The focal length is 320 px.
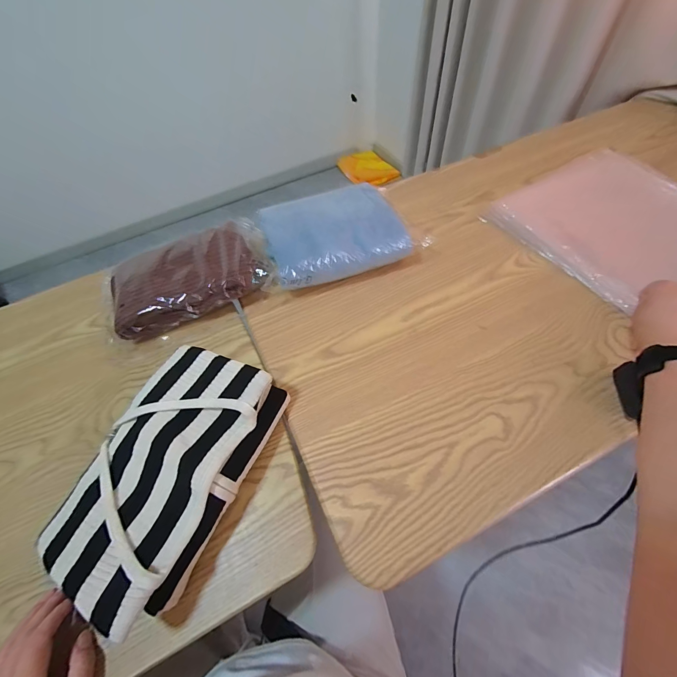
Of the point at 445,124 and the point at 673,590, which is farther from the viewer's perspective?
the point at 445,124

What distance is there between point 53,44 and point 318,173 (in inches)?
52.73

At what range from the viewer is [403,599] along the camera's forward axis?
883mm

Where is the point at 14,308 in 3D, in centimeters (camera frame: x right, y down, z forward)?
(-56.7, -5.3, 56.4)

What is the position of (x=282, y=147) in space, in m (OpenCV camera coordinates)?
(-0.325, -1.113, 1.884)

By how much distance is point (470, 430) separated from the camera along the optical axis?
0.398 m

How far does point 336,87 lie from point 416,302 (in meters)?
1.856

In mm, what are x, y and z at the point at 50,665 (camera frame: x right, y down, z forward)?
(-259, 294, 290)

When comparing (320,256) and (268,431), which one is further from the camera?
(320,256)

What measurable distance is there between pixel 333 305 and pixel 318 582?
1.391 ft

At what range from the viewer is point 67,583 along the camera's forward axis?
0.293m

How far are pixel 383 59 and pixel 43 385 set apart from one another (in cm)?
214.8

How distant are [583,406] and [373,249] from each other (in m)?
0.350

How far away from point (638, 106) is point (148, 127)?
173.6 cm

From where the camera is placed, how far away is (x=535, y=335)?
1.528 ft

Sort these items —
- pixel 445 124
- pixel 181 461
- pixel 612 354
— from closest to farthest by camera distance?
pixel 181 461, pixel 612 354, pixel 445 124

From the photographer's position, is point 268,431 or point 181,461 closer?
point 181,461

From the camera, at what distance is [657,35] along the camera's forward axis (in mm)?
763

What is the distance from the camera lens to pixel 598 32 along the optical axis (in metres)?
0.831

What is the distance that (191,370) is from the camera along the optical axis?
16.02 inches

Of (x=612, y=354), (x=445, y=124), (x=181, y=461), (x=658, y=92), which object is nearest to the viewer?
(x=181, y=461)

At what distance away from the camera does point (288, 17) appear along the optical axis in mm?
1479

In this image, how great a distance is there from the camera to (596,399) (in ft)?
1.346
